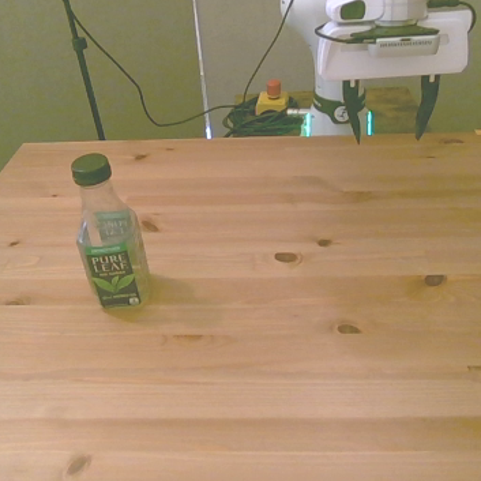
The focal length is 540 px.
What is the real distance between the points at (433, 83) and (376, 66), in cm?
8.6
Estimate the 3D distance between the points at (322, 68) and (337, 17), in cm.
7.1
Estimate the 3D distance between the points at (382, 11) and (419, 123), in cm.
17.9
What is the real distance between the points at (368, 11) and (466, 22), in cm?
13.2
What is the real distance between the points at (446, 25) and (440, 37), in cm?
1.7
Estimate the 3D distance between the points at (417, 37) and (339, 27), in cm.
10.4
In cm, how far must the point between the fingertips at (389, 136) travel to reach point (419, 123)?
4.6
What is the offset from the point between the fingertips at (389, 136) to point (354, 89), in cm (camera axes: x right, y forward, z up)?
-5.7, -4.5, 6.1
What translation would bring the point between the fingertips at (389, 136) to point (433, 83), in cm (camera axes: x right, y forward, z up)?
4.9, -4.8, 6.8
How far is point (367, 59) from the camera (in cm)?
70.9
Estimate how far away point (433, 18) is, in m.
0.69
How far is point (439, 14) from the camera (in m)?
0.70
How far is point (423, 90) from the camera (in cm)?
73.6
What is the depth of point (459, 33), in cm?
69.4
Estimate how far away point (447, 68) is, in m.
0.71
